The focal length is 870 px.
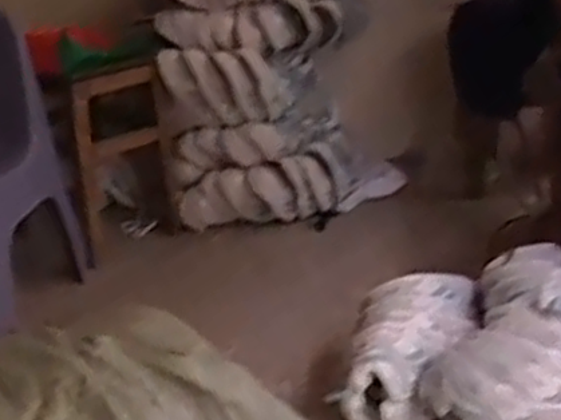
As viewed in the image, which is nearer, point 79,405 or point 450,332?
point 79,405

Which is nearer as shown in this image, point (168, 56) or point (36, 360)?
point (36, 360)

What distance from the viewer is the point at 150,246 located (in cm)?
188.8

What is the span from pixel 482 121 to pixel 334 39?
36.6 centimetres

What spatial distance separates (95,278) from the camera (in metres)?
1.82

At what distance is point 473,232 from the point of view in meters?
1.94

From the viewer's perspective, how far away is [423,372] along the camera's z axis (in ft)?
4.14

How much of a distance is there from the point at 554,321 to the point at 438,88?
42.35 inches

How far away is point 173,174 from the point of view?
190.3 centimetres

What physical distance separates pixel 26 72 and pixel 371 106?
100.2 centimetres

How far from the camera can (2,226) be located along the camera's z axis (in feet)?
5.00

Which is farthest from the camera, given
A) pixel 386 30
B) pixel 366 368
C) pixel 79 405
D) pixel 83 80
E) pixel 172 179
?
pixel 386 30

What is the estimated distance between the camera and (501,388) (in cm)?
115.1

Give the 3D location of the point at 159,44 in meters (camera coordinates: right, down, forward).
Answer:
(-0.263, -0.361, 1.882)

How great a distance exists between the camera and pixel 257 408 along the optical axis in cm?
93.4

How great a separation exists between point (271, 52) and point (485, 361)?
85.2cm

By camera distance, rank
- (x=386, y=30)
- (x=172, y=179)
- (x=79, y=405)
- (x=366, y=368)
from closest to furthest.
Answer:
(x=79, y=405) → (x=366, y=368) → (x=172, y=179) → (x=386, y=30)

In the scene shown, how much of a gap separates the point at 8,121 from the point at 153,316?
776 mm

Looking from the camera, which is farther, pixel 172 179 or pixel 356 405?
pixel 172 179

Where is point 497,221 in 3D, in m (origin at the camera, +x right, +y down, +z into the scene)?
(0.490, 0.025, 2.014)

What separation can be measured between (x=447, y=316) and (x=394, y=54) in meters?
1.04

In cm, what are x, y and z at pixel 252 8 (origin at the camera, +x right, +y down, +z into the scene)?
(-5.6, -40.4, 173.3)

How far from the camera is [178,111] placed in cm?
180.0
